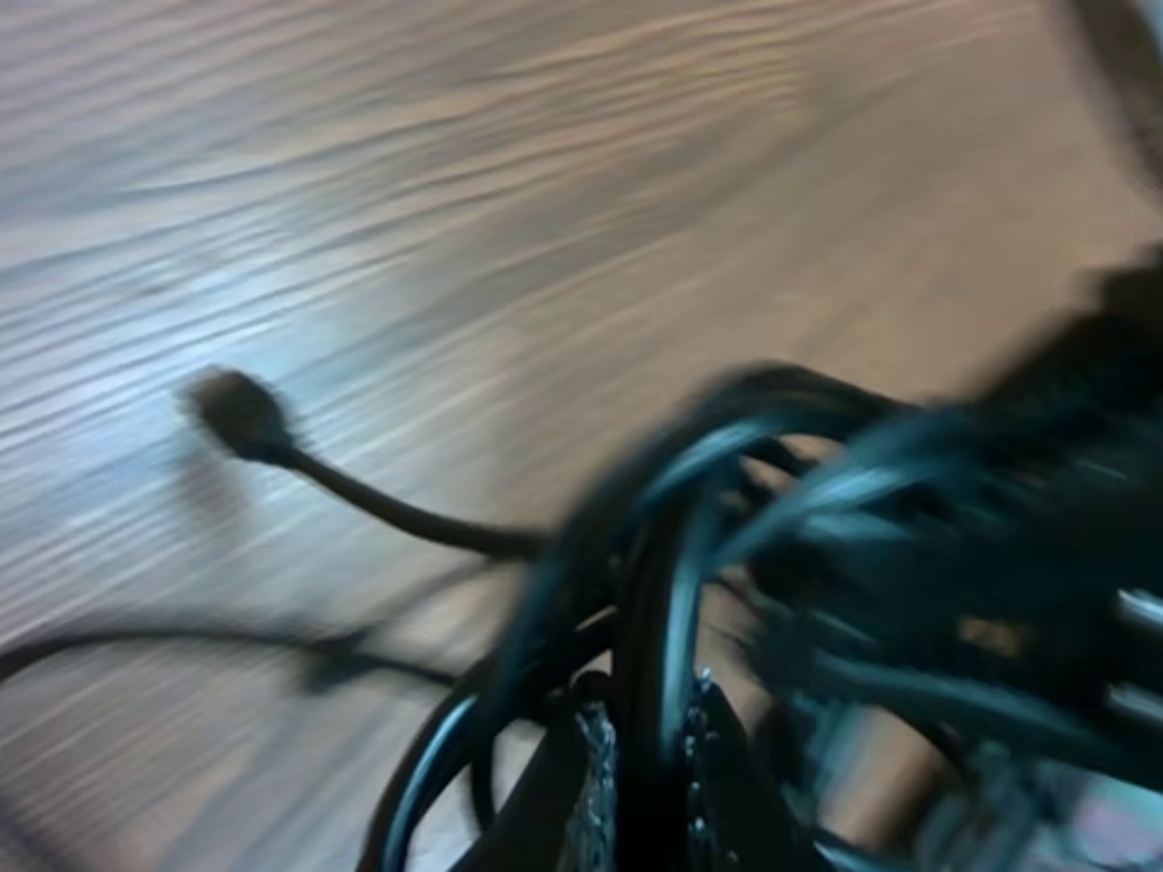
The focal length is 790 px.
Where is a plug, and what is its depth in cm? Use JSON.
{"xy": [238, 410], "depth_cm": 24.7}
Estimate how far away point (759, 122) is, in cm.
38.6
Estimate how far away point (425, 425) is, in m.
0.277
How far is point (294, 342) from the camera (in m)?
0.259
